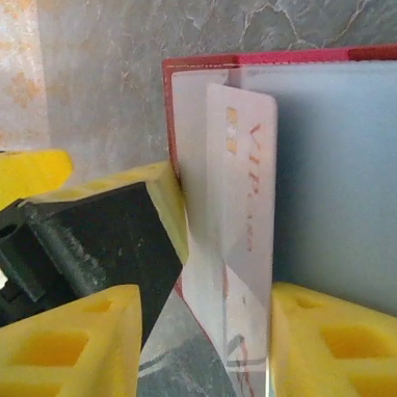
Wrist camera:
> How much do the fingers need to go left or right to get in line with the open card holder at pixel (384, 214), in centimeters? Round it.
right: 3
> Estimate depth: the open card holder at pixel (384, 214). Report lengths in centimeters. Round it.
8
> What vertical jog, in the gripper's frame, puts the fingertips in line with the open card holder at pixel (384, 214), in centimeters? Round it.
up: 3
